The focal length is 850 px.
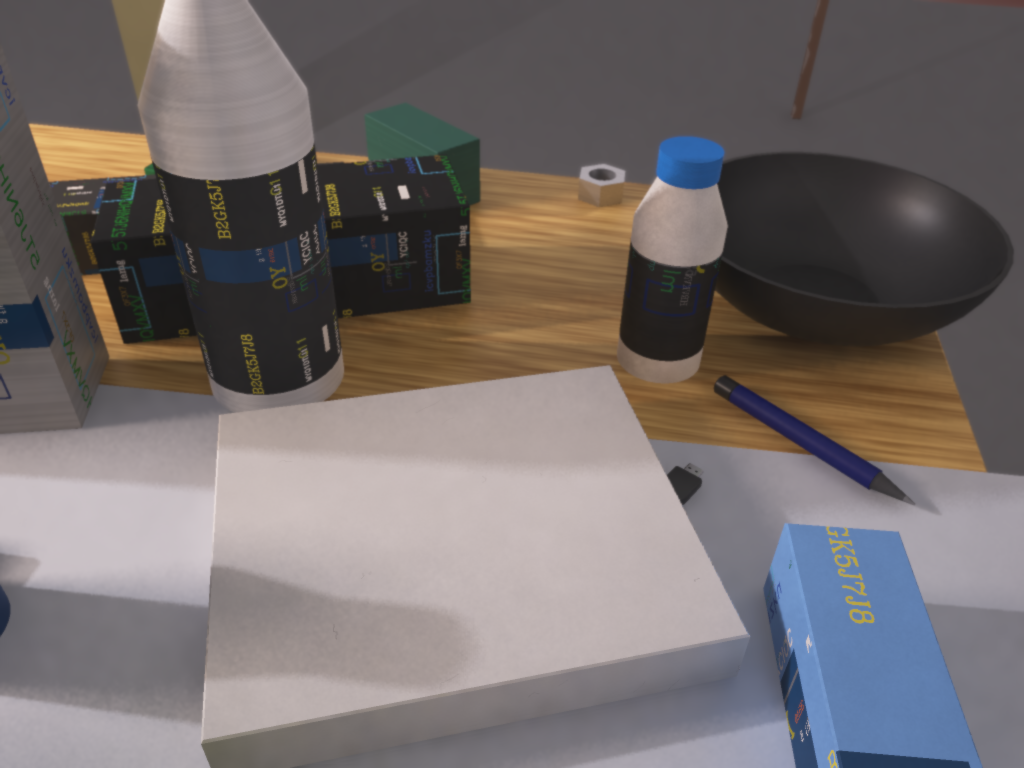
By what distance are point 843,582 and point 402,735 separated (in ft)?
0.54

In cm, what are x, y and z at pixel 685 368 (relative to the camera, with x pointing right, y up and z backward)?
(9.3, 0.8, -45.5)

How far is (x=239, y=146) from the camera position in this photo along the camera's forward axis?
13.43 inches

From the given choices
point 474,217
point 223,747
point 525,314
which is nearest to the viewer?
point 223,747

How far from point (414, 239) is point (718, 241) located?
0.17 meters

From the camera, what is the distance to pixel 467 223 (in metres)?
0.48

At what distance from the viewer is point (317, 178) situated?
0.39 m

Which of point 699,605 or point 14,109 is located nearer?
point 699,605

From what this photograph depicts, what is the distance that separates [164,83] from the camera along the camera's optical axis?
334 millimetres

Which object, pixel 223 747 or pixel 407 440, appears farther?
pixel 407 440

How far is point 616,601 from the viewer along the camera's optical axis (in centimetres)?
31.4

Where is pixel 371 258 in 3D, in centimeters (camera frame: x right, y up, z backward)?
(-7.9, 7.1, -47.8)

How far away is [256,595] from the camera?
313 millimetres

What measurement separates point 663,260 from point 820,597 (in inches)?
7.08

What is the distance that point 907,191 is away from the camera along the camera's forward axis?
54.0 cm

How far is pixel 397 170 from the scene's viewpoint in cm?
50.5

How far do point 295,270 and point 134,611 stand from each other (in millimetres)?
159

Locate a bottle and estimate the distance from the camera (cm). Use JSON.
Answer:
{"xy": [673, 263], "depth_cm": 41.2}

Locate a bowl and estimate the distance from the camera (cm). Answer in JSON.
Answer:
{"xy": [853, 248], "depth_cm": 55.3}
